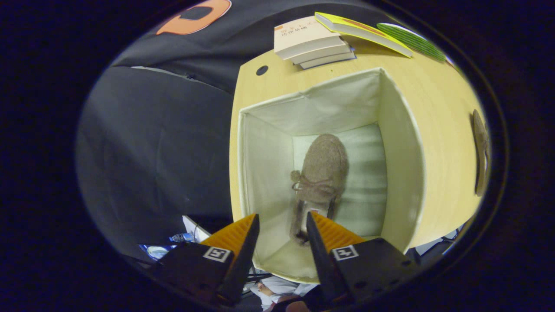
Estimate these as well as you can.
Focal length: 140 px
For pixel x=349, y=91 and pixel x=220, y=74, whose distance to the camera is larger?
Pixel x=220, y=74.
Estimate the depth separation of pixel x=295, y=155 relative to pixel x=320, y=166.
7.5 cm.
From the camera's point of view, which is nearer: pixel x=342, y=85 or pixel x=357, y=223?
Pixel x=342, y=85.
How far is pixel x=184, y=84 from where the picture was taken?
54.8 cm.
